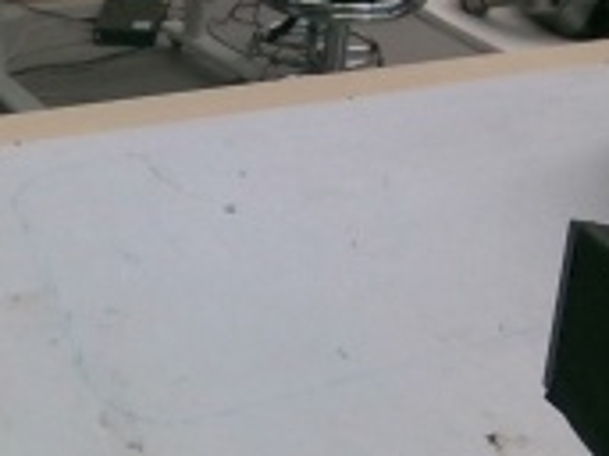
Input: Which is nearest the camera out of the spot at pixel (290,48) and the stained sheet at (251,333)?
Output: the stained sheet at (251,333)
Input: Quick one: the spot at pixel (496,211) nearer the lens than the spot at pixel (450,16)? (yes/no)
Output: yes
Input: Which one is more in the foreground, the spot at pixel (518,83) or the spot at pixel (361,261)?
Output: Should be the spot at pixel (361,261).
Input: Which is at a greater distance from the camera, the spot at pixel (589,422) or the spot at pixel (279,108)?
Output: I'd go with the spot at pixel (279,108).
Input: distance the stained sheet at (251,333) and the spot at pixel (361,261)
A rough figure will do.
Output: They're about 69mm apart.
